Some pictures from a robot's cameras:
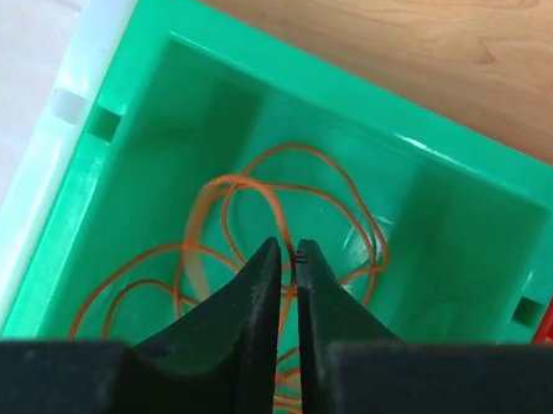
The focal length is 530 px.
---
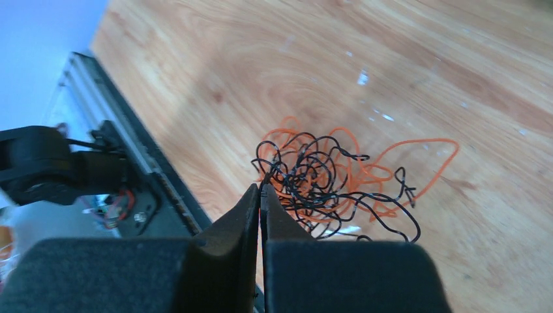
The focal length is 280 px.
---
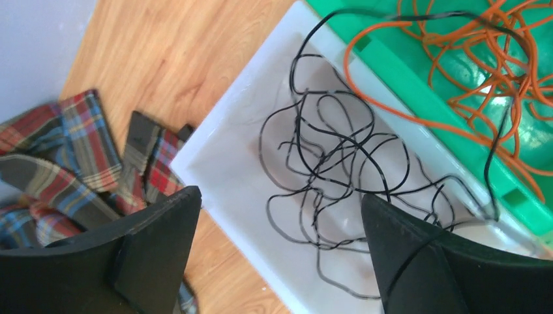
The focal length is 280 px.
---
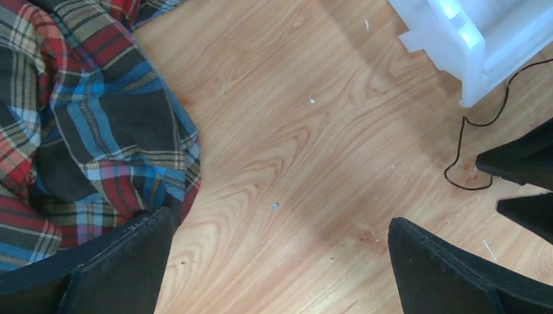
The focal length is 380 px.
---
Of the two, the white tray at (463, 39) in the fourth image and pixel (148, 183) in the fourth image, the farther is pixel (148, 183) in the fourth image.
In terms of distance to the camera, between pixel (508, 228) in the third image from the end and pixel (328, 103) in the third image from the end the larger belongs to pixel (328, 103) in the third image from the end.
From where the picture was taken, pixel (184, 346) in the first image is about 0.079 m away.
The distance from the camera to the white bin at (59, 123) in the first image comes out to 0.127 m.
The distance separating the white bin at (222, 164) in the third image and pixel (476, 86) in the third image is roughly 0.165 m.
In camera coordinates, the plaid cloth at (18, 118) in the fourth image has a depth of 0.238 m.
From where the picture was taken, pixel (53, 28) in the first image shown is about 0.200 m away.
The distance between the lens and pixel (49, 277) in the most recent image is 0.079 m.
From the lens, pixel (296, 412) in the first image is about 0.210 m away.
